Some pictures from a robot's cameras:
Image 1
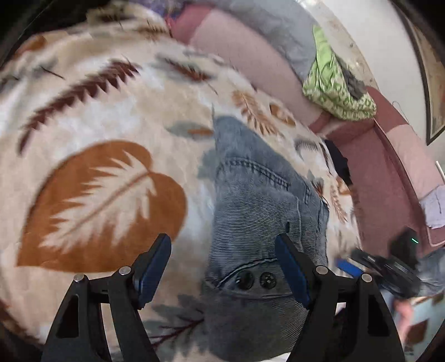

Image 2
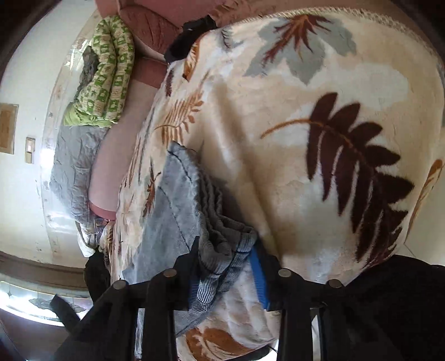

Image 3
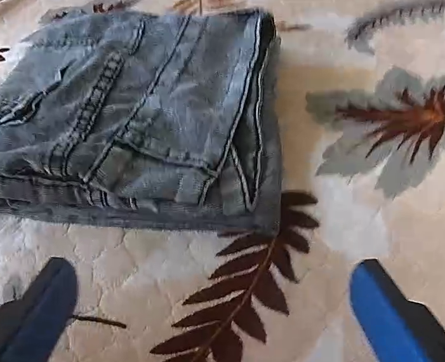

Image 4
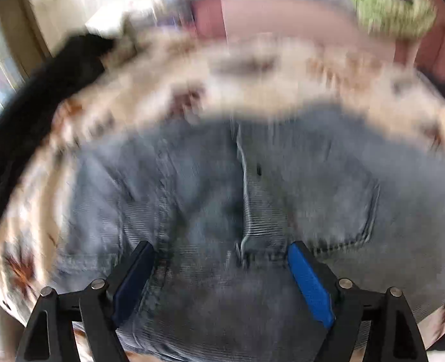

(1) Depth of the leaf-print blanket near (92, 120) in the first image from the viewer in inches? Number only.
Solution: 4.9
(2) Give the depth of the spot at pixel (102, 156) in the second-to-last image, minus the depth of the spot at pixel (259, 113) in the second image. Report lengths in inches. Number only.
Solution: 3.6
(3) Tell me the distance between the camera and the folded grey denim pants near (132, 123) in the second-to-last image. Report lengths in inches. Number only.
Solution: 9.6
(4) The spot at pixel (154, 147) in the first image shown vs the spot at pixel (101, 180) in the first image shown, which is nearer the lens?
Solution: spot at pixel (101, 180) in the first image shown
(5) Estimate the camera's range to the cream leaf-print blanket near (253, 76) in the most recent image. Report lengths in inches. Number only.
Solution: 10.9
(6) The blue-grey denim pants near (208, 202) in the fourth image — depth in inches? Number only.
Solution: 4.7
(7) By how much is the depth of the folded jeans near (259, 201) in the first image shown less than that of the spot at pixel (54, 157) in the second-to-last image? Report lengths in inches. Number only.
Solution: 2.9
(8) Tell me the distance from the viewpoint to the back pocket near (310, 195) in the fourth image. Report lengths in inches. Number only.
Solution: 5.0
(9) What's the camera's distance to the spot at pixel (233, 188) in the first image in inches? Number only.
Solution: 5.4
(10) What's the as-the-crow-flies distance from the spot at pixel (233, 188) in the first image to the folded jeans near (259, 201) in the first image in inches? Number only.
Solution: 0.9
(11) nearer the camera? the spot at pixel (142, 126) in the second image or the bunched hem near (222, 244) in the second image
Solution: bunched hem near (222, 244) in the second image
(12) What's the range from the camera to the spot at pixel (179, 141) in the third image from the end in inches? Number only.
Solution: 9.5
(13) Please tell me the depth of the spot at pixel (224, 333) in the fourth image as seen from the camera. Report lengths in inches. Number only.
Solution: 3.1
